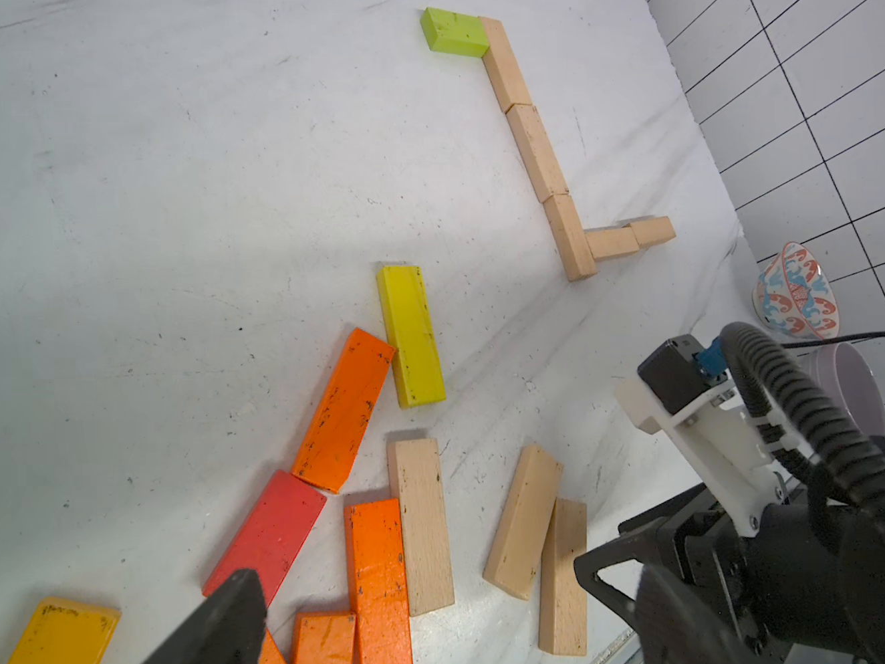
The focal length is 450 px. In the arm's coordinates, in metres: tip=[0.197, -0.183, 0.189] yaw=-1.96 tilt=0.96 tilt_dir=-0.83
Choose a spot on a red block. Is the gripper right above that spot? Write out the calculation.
Red block: pixel (268, 541)
Where the gripper would land: (273, 549)
Error right in the image ≈ -0.003 m
Error up in the image ≈ 0.004 m
Image right, in the arm's axes = (cos(yaw), sin(yaw)) = (cos(-1.96), sin(-1.96)) = (-0.379, -0.925)
Image up, in the arm's axes = (-sin(yaw), cos(yaw)) = (0.925, -0.379)
Move = error right × image right + error up × image up = -0.003 × (-0.379, -0.925) + 0.004 × (0.925, -0.379) = (0.005, 0.001) m
Goal = tip + move = (0.197, -0.183) + (0.005, 0.001) = (0.202, -0.182) m
Length of the move = √(0.005² + 0.001²) = 0.005 m
Lined up (within 0.02 m)? 0.005 < 0.02, so yes
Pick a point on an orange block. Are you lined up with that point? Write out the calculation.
Orange block: pixel (375, 543)
Where the gripper would land: (273, 549)
Error right in the image ≈ 0.053 m
Error up in the image ≈ 0.001 m
Image right, in the arm's axes = (cos(yaw), sin(yaw)) = (cos(-1.96), sin(-1.96)) = (-0.379, -0.925)
Image up, in the arm's axes = (-sin(yaw), cos(yaw)) = (0.925, -0.379)
Move = error right × image right + error up × image up = 0.053 × (-0.379, -0.925) + 0.001 × (0.925, -0.379) = (-0.019, -0.049) m
Goal = tip + move = (0.197, -0.183) + (-0.019, -0.049) = (0.178, -0.232) m
Length of the move = √((-0.019)² + (-0.049)²) = 0.053 m
Lined up (within 0.02 m)? 0.053 ≥ 0.02, so no
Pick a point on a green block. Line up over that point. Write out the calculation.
Green block: pixel (455, 31)
Where the gripper would land: (273, 549)
Error right in the image ≈ 0.105 m
Error up in the image ≈ 0.392 m
Image right, in the arm's axes = (cos(yaw), sin(yaw)) = (cos(-1.96), sin(-1.96)) = (-0.379, -0.925)
Image up, in the arm's axes = (-sin(yaw), cos(yaw)) = (0.925, -0.379)
Move = error right × image right + error up × image up = 0.105 × (-0.379, -0.925) + 0.392 × (0.925, -0.379) = (0.323, -0.246) m
Goal = tip + move = (0.197, -0.183) + (0.323, -0.246) = (0.520, -0.429) m
Length of the move = √(0.323² + (-0.246)²) = 0.406 m
Already lined up (within 0.02 m)? 0.406 ≥ 0.02, so no
